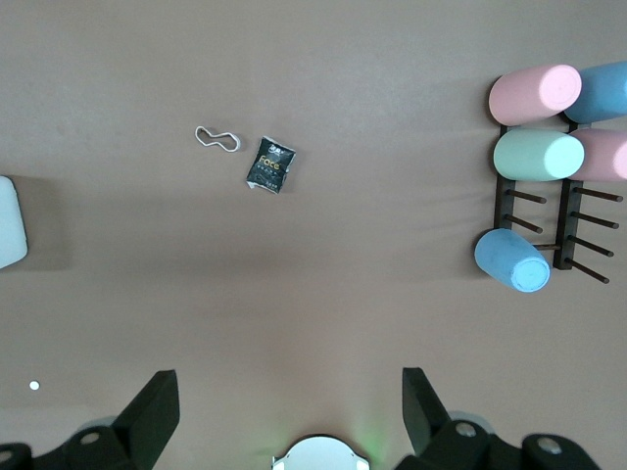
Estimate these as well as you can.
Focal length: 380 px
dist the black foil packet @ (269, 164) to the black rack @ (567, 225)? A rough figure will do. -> ~49 cm
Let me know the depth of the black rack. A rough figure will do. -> ~61 cm
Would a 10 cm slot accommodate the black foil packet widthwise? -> Yep
